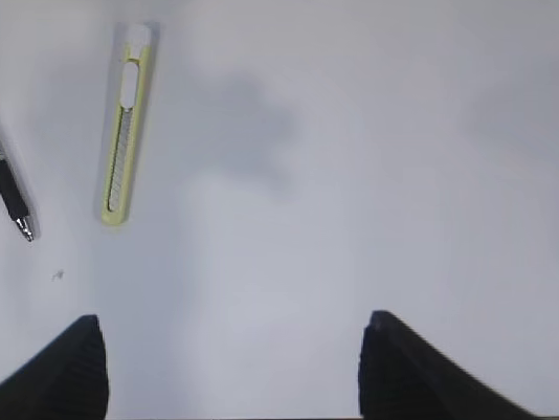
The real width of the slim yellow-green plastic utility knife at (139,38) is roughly 1.6 centimeters.
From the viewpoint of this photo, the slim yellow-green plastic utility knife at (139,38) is 32.0 centimeters away.
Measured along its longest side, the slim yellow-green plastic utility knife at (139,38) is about 12.6 centimeters.
